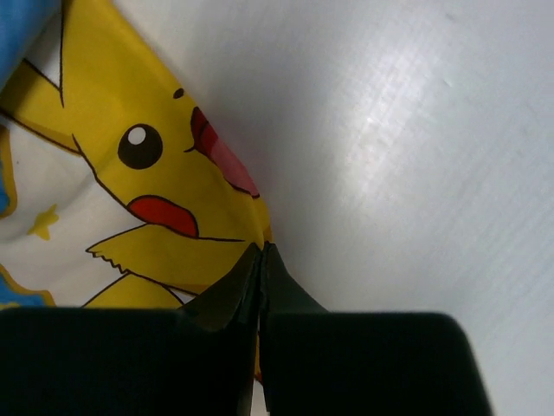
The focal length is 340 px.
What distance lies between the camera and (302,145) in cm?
13.7

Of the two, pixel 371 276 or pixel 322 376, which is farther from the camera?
pixel 371 276

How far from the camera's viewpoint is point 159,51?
13.0 cm

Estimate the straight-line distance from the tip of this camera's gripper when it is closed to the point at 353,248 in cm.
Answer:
4.0

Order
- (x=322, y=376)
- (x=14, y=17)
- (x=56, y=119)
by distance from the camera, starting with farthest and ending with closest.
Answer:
(x=56, y=119), (x=14, y=17), (x=322, y=376)

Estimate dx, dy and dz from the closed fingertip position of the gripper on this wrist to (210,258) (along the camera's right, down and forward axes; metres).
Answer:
(-0.024, 0.004, 0.005)

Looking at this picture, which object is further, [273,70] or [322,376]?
[273,70]

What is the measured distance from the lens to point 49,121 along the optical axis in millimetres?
141

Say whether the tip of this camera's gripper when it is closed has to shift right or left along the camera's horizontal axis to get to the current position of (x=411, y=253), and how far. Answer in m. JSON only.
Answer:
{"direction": "right", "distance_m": 0.064}

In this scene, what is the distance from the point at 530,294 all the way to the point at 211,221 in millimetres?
143

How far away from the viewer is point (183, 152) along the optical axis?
14.0 centimetres

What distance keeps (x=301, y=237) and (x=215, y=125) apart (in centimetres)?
5.9

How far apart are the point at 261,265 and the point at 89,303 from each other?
103 millimetres

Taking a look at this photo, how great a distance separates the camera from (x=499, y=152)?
13.1cm

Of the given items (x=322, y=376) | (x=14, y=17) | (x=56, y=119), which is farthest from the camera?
(x=56, y=119)

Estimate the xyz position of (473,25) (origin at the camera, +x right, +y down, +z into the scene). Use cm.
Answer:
(7.0, -6.7, 12.0)

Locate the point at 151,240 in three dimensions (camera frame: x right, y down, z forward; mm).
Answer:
(-57, 12, 154)

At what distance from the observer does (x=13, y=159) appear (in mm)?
146

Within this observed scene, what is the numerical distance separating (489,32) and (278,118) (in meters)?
0.082

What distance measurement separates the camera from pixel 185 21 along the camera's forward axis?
0.416 ft

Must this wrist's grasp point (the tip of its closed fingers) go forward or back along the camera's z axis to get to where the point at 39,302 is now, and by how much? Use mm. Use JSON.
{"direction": "forward", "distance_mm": 18}

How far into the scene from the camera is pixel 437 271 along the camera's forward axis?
147mm

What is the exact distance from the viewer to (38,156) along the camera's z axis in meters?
0.145

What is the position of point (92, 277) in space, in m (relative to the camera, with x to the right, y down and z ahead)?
(-0.089, 0.031, 0.162)

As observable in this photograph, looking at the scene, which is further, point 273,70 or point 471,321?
point 471,321

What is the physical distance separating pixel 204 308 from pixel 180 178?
79mm

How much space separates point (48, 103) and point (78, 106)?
13 millimetres
